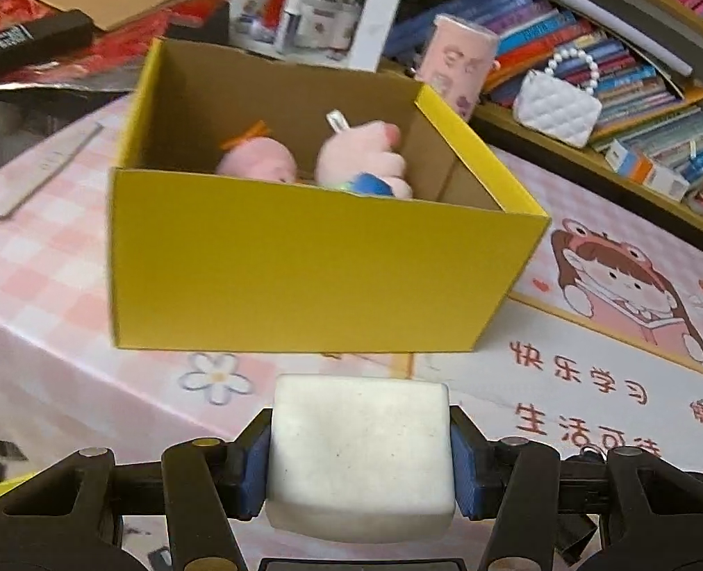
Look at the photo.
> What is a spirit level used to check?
A spirit level is used to check whether a surface is perfectly horizontal or vertical.
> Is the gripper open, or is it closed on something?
The gripper is closed on a white block.
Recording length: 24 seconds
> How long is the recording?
24 seconds
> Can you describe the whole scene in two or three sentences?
A gripper holds a white block in front of an open yellow box with pink plush toys inside. The box stands on a table covered with a pink and white cloth decorated with a cartoon girl and Chinese writing. Behind it are a shelf of books, a pink container and a small white quilted bag.
> Point column 661, row 142 and the yellow cardboard box near column 308, row 266: which is further from the camera?
Point column 661, row 142.
> Point column 600, row 96 is further than the white foam-like block near column 360, row 440 by how much?
58.9 centimetres.
> Seen from the camera, which is farther off, the ruler near column 48, row 172 or point column 547, row 55?
I think point column 547, row 55.
> what depth is point column 87, row 299 at
I'd estimate 29.5 centimetres.
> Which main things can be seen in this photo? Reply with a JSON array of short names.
["open box", "plush toys", "white block", "gripper", "patterned tablecloth", "books", "white quilted bag with a beaded handle", "pink cup-shaped container"]
